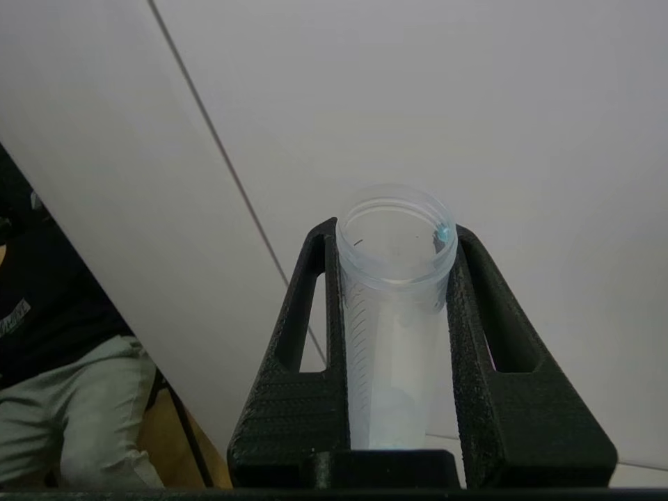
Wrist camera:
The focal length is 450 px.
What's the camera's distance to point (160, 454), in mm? 2048
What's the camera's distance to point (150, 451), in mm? 2084
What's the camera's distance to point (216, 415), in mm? 898
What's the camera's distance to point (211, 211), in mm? 532
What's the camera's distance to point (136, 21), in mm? 419
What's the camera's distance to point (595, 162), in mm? 306
